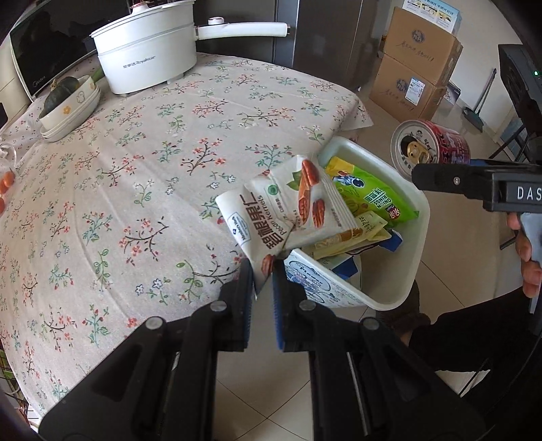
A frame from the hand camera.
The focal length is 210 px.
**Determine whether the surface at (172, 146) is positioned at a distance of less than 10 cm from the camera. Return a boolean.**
False

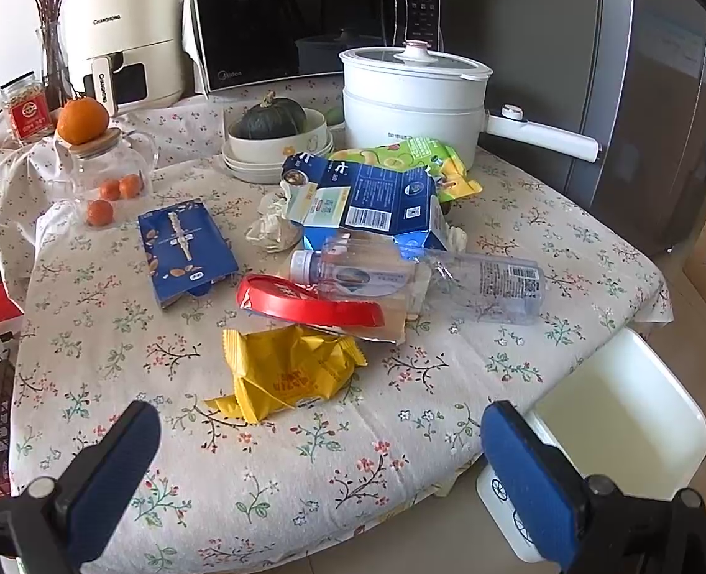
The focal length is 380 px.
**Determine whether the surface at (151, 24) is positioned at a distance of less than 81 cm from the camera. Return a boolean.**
True

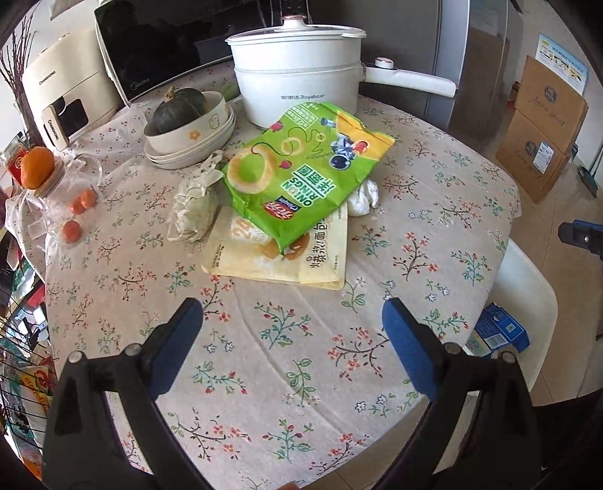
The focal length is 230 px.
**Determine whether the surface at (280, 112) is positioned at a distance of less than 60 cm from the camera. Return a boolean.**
True

